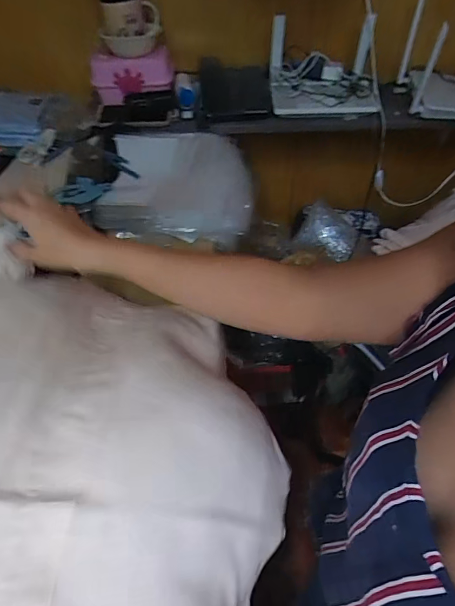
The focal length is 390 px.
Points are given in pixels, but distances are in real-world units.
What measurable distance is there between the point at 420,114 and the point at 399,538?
909 millimetres

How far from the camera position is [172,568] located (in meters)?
0.33

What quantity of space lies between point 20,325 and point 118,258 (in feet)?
0.40

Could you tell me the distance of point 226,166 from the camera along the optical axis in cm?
78.9

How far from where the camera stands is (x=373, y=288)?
31.6cm

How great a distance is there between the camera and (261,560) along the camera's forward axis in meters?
0.40

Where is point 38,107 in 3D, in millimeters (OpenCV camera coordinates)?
(-409, -423, 851)

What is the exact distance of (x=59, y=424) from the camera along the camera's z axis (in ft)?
1.15

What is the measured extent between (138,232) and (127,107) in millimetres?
360

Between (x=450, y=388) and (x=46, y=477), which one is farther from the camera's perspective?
(x=46, y=477)

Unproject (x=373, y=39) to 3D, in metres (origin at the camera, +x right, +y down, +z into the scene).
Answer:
(0.307, -0.554, 0.827)

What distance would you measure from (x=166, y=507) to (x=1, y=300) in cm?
26.5

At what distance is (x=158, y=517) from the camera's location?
12.99 inches

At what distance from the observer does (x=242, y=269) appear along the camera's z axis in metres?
0.41

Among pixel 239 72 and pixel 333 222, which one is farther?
pixel 333 222

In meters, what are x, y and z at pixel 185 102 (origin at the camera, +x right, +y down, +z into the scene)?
(-0.096, -0.455, 0.895)

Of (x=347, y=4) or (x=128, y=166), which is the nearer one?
(x=128, y=166)

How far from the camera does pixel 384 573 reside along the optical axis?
22.0 centimetres

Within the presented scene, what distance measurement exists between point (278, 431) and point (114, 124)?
101.0cm

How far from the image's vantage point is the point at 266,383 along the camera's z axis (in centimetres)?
105.5

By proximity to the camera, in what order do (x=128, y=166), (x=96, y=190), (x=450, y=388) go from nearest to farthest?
(x=450, y=388) < (x=96, y=190) < (x=128, y=166)

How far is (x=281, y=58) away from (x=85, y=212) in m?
0.59

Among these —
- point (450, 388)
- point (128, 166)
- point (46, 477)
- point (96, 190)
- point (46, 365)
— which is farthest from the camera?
point (128, 166)
